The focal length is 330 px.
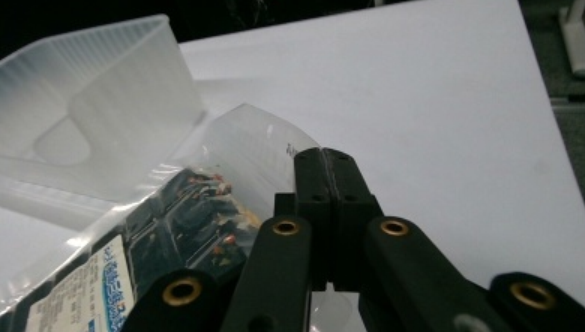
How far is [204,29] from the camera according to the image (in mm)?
1578

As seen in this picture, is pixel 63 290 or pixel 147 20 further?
pixel 147 20

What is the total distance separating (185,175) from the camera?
245 millimetres

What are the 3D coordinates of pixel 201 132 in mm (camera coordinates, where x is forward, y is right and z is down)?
(293, -81, -30)

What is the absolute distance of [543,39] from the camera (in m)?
1.310

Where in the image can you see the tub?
(71, 111)

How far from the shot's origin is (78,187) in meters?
0.257

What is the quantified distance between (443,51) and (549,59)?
1.304 meters

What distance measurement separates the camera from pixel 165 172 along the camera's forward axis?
262 millimetres

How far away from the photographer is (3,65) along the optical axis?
35.0cm

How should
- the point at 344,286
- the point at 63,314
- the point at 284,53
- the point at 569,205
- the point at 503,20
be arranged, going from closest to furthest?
the point at 344,286
the point at 569,205
the point at 63,314
the point at 503,20
the point at 284,53

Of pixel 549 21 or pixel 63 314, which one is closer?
pixel 63 314

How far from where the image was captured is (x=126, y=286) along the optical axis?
19.0 cm

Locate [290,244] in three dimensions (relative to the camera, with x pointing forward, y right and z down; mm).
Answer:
(66, 0, 16)

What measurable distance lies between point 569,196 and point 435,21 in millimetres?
211

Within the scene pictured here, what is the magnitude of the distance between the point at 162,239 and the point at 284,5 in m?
2.055

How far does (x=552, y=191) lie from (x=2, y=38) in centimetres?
158.8

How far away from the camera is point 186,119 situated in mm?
303
